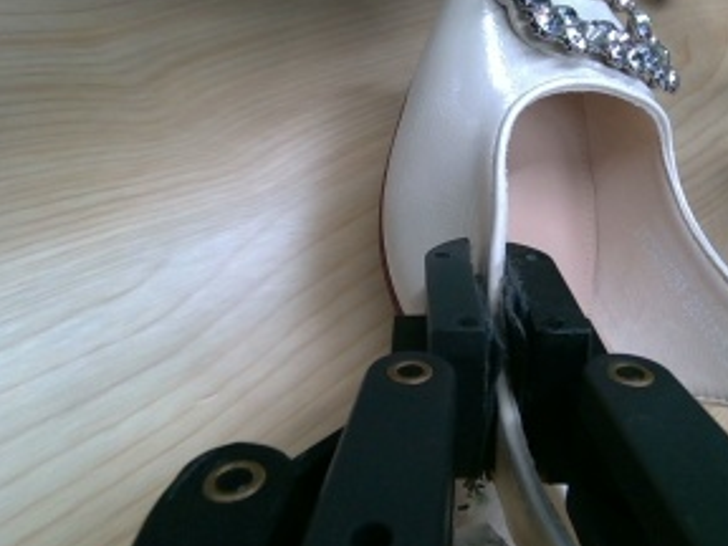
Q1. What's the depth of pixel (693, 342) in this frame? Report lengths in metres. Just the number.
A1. 0.142

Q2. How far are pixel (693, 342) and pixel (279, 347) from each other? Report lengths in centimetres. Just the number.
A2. 11.3

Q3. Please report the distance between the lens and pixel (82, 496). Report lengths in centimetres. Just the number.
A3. 12.3

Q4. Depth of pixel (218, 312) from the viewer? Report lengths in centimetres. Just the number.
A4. 14.6

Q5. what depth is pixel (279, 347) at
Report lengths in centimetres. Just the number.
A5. 14.9

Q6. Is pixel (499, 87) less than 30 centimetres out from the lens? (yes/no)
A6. Yes.

